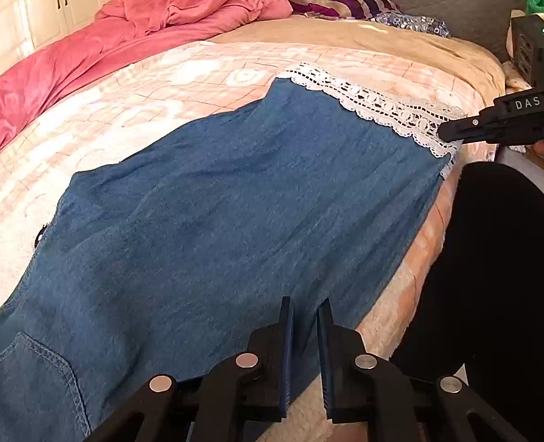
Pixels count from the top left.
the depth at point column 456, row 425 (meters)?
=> 0.041
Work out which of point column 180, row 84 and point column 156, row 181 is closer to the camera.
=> point column 156, row 181
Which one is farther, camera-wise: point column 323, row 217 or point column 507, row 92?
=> point column 507, row 92
